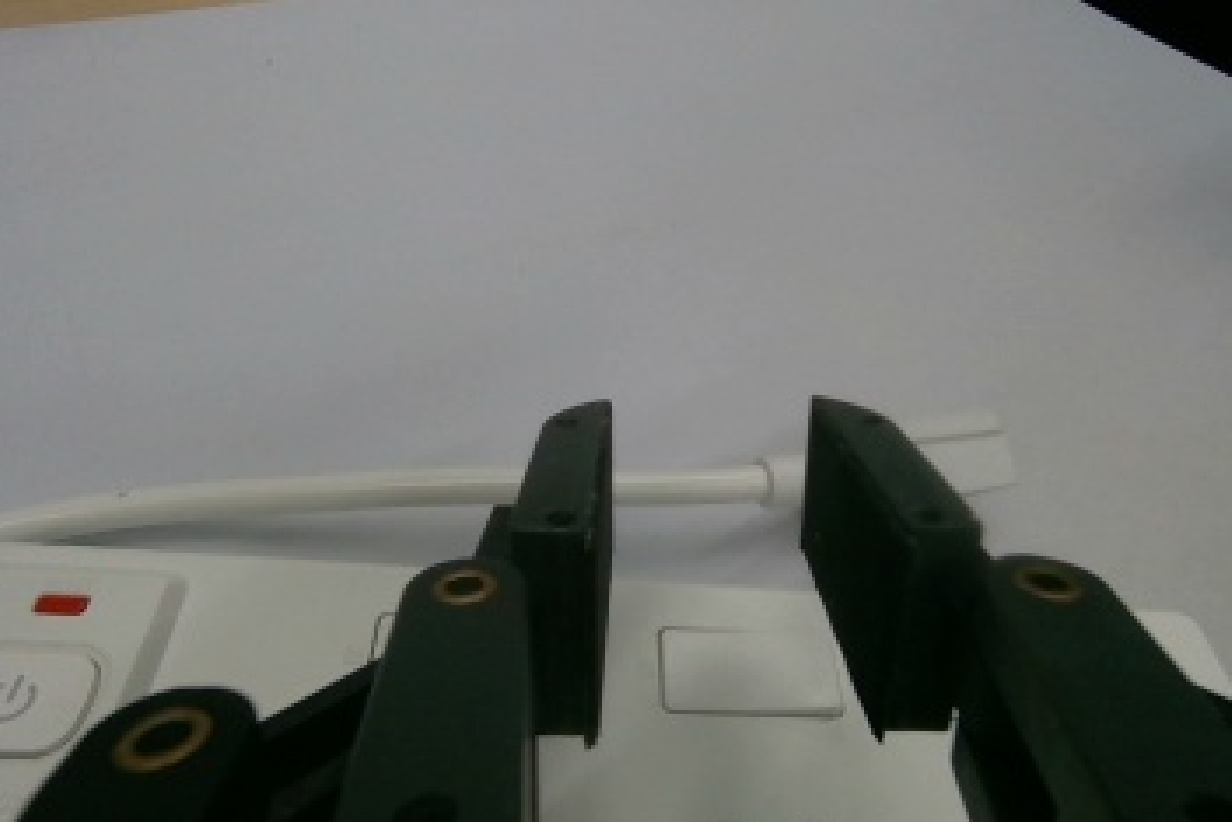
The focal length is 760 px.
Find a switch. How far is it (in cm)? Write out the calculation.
Pixel: (12, 697)
Edge pixels: (12, 648), (12, 753)
Span in the image = 753 − 648 = 105 px
Actual span ≈ 1.4 cm
Depth = focal length × actual span / span in the image = 760 × 1.4 / 105 = 10.1 cm
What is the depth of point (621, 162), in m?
0.26
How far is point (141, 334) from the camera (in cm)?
17.6
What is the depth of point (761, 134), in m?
0.29
